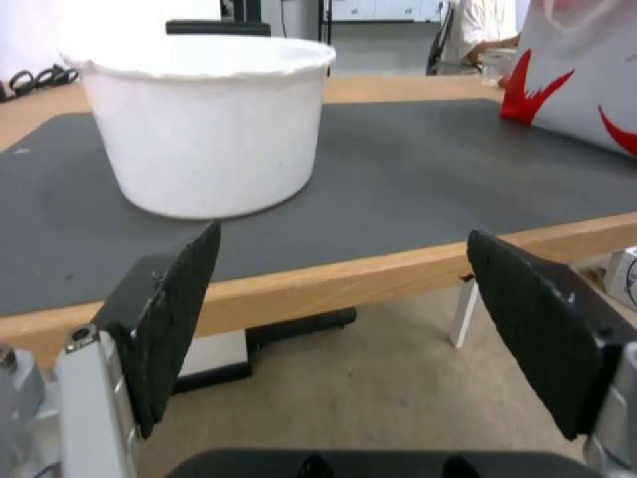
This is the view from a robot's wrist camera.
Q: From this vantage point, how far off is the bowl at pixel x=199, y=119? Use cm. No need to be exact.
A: 23 centimetres
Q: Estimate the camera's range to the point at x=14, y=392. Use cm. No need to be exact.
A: 7 centimetres
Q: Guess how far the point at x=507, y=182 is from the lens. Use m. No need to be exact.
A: 0.37 metres
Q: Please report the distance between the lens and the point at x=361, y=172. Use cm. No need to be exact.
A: 37 centimetres
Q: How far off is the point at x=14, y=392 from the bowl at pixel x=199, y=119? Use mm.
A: 183 millimetres
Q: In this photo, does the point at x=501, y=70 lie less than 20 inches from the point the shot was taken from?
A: no
